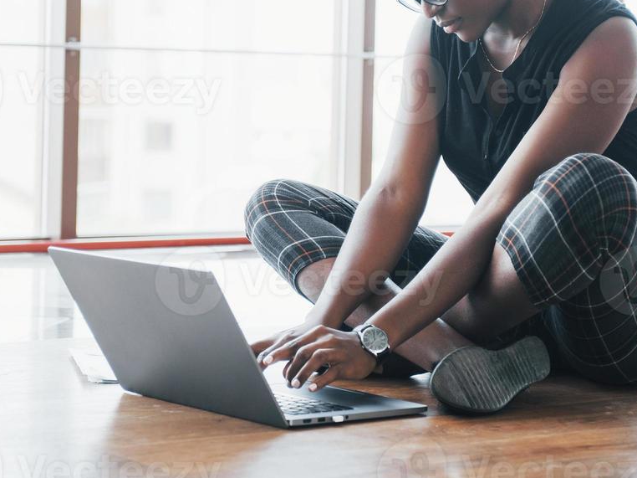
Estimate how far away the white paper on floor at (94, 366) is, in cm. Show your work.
Edge pixels: (70, 351), (118, 383)
Physical size ≈ 8.5 cm
Size in pixels = √((118 - 70)² + (383 - 351)²) = 58 px
Focal length ≈ 1120 px
Depth = focal length × physical size / size in pixels = 1120 × 8.5 / 58 = 164.1 cm
